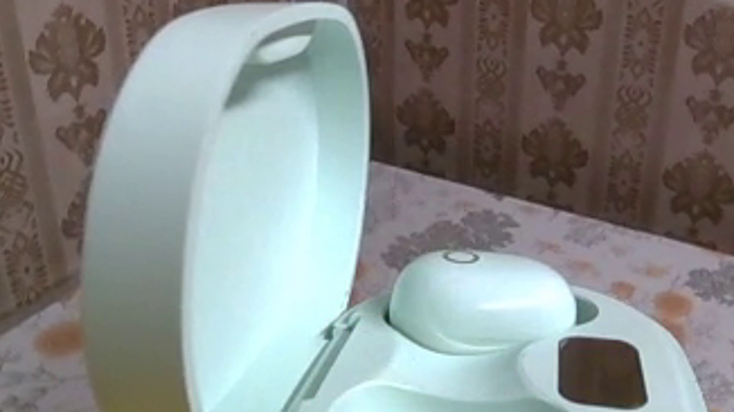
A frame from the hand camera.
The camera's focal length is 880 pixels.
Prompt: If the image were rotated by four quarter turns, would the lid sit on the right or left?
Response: left

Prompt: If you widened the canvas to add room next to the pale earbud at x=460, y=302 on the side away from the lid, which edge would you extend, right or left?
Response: right

